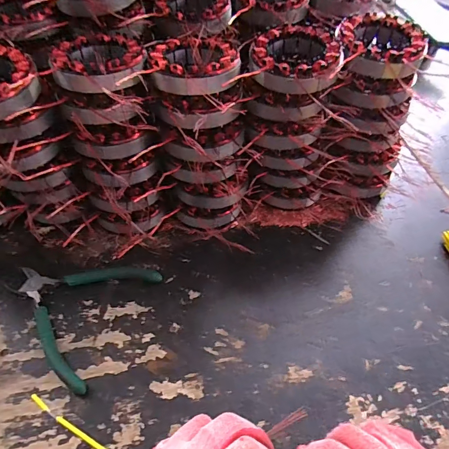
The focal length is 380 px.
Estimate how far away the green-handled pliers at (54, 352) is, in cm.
37.7
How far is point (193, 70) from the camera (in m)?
0.35
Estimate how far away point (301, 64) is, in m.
0.35
